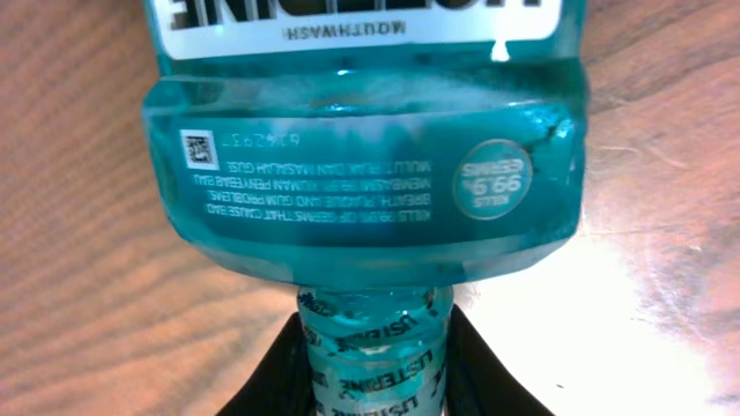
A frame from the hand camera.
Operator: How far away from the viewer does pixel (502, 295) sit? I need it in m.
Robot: 0.102 m, roughly.
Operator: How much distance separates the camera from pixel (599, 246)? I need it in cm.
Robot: 9.3 cm from the camera.
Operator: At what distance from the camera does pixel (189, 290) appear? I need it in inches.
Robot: Approximately 4.6 in.
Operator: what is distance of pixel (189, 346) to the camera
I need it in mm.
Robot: It's 125 mm away.
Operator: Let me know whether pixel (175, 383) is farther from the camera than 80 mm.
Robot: yes
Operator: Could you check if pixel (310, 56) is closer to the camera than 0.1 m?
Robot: yes
